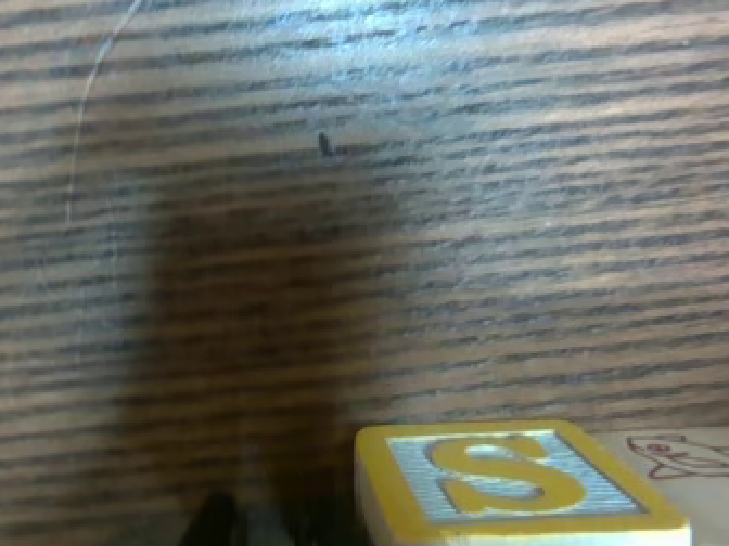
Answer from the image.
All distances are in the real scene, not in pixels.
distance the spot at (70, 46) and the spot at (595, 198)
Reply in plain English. Just about 7.0 cm.
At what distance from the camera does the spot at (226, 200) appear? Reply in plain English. Roughly 8.9 cm.
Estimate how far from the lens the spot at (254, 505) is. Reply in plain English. That's 9.6 cm.
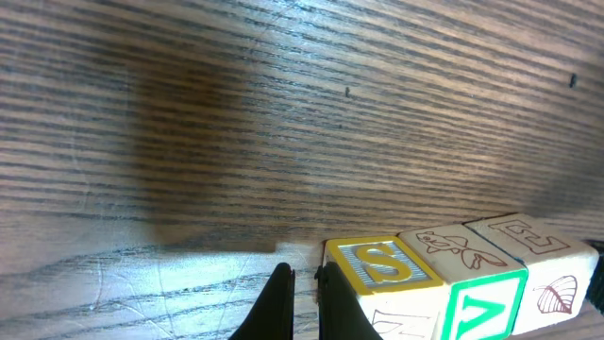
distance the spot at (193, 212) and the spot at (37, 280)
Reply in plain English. Just about 4.9 cm.
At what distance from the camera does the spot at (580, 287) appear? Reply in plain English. Roughly 10.7 cm.
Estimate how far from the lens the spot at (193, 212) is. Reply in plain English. That's 9.4 cm.
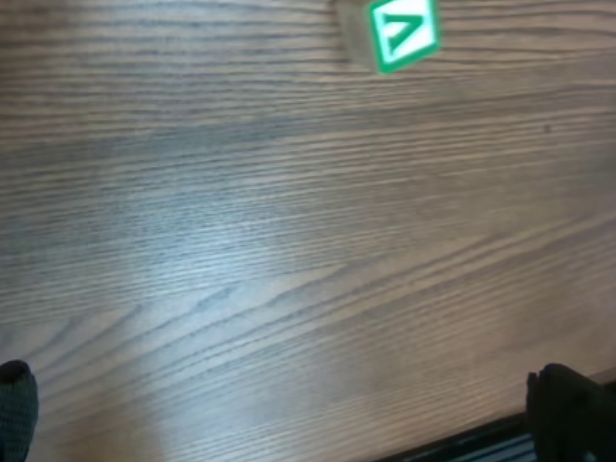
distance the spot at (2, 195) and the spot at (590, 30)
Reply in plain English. Just about 30.4 cm.
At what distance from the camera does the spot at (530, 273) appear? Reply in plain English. Roughly 34.8 cm.
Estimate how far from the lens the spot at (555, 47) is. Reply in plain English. That's 25.9 cm.
